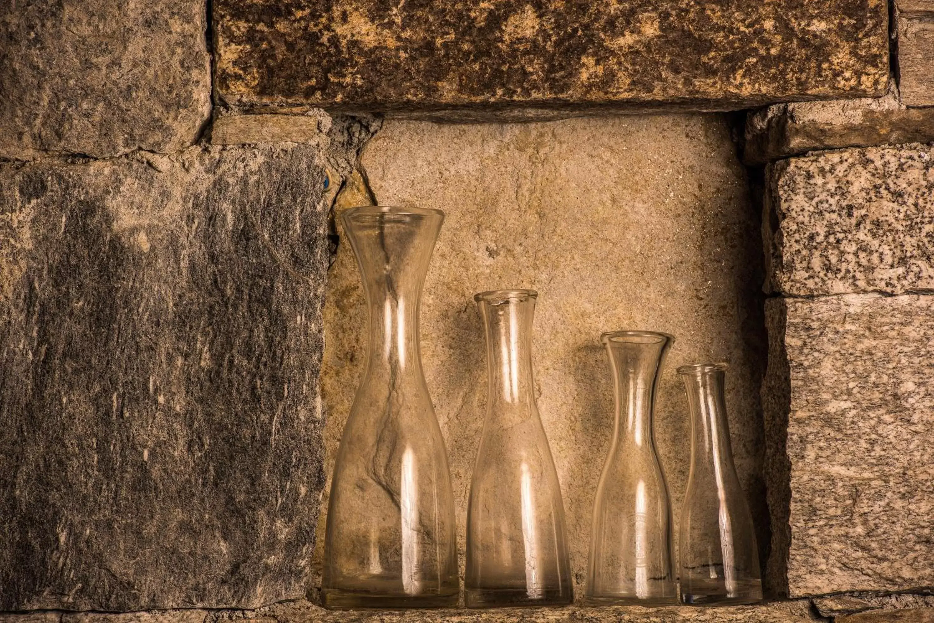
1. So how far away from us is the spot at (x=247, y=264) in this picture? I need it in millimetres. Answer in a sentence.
Seen from the camera, the spot at (x=247, y=264) lies at a depth of 943 mm.
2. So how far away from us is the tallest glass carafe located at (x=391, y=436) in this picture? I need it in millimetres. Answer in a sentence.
Seen from the camera, the tallest glass carafe located at (x=391, y=436) lies at a depth of 938 mm.
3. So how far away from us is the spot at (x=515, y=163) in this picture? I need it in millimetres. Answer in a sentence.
Seen from the camera, the spot at (x=515, y=163) lies at a depth of 1040 mm.
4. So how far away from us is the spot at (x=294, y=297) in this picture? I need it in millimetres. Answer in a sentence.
Seen from the camera, the spot at (x=294, y=297) lies at a depth of 944 mm.
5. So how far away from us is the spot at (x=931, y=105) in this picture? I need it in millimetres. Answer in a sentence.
Seen from the camera, the spot at (x=931, y=105) lies at a depth of 964 mm.
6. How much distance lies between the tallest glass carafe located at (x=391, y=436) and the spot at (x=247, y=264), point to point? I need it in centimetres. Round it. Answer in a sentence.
The spot at (x=247, y=264) lies at a distance from the tallest glass carafe located at (x=391, y=436) of about 15 cm.
